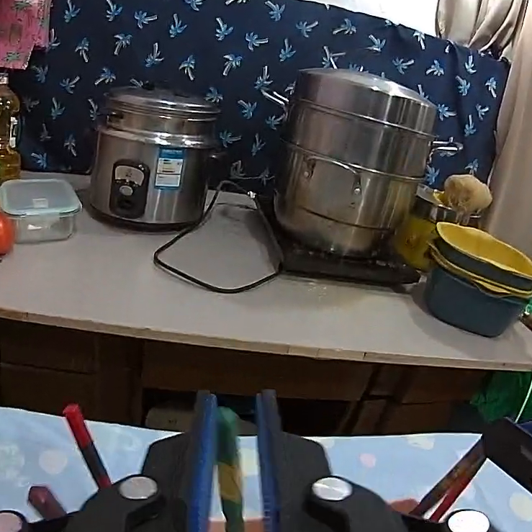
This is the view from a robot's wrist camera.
**Question:** I'm curious how wide the rice cooker located at (153, 158) is.
**Answer:** 0.220 metres

**Question:** please estimate depth for the steel steamer pot located at (354, 158)
**Answer:** 0.699 metres

**Question:** The grey counter located at (235, 310) is how far from the steel steamer pot located at (354, 158)?
**Answer:** 0.322 metres

